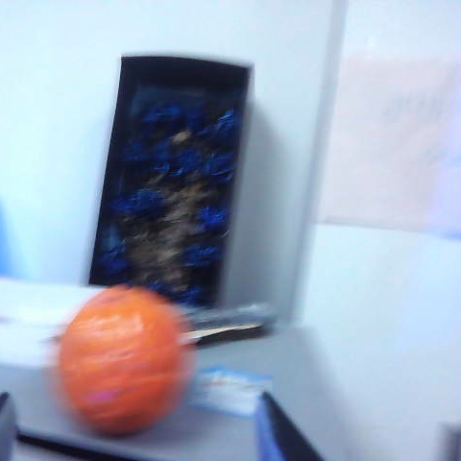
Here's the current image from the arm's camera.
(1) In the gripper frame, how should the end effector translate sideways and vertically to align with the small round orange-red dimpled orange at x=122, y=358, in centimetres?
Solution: 2.0 cm to the left / 8.7 cm down
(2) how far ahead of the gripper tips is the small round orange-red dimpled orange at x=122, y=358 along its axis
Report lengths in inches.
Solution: 3.5 in
